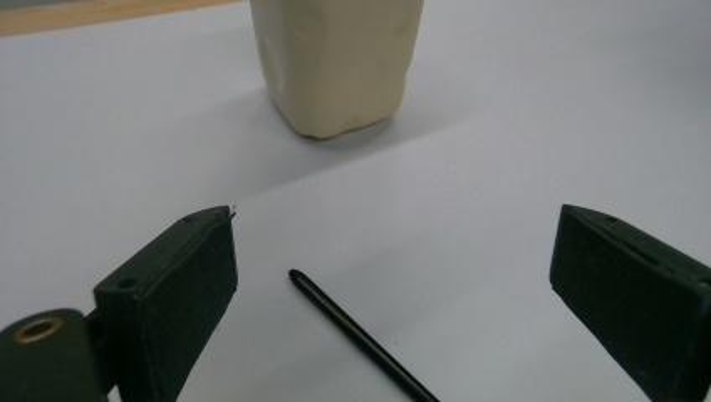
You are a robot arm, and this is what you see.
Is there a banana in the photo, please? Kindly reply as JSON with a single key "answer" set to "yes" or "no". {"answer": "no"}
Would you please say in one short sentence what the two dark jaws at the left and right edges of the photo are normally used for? They are normally used for gripping and picking up objects.
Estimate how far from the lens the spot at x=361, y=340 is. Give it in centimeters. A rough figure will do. About 16 cm.
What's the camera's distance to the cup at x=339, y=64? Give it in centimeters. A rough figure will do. About 19 cm.
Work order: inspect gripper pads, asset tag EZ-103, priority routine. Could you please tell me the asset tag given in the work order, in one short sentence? The asset tag is EZ-103.
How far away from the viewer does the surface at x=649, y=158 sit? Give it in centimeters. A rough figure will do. About 25 cm.
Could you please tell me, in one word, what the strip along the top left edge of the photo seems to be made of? Wood
